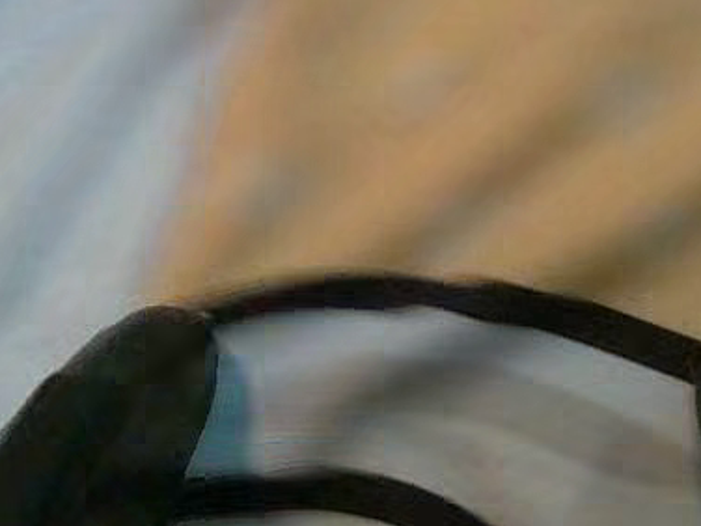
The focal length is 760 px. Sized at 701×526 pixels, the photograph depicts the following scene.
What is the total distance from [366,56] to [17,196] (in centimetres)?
6.5

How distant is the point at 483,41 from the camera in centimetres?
11.3

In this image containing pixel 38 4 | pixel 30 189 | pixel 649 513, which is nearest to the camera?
pixel 649 513

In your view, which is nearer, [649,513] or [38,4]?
[649,513]

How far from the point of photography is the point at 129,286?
11.8 cm

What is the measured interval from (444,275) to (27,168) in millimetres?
79

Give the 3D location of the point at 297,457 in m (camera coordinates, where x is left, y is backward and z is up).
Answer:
(0.007, -0.105, -0.027)

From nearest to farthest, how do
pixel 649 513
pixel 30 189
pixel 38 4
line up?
pixel 649 513 < pixel 30 189 < pixel 38 4

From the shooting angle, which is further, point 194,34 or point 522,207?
point 194,34

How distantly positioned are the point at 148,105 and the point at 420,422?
0.08m

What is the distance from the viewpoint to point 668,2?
110 millimetres

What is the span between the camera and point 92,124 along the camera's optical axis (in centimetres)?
14.2

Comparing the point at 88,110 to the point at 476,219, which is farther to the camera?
the point at 88,110

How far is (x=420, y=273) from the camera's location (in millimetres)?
106

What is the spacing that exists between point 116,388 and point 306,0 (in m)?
0.07

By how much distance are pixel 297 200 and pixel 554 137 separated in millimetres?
38

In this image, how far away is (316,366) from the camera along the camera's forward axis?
0.345 ft

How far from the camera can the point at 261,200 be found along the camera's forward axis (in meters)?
0.11

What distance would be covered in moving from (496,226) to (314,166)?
0.03 metres

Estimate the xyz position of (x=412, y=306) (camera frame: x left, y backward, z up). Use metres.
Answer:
(-0.009, -0.105, -0.006)

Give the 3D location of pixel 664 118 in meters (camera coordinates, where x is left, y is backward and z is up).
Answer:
(-0.045, -0.106, 0.020)

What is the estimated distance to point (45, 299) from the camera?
0.12 metres

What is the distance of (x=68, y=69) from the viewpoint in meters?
0.15
